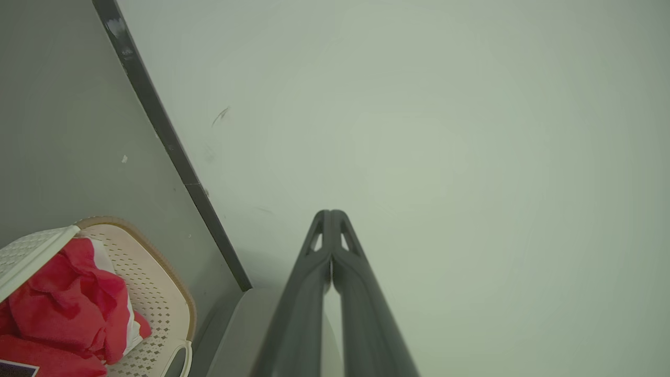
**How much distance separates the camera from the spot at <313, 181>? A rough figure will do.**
0.60 meters

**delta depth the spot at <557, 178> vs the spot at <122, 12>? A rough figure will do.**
0.09 meters

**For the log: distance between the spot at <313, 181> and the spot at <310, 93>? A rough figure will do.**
0.20 meters

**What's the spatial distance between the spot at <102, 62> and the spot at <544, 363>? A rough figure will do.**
1.59 meters

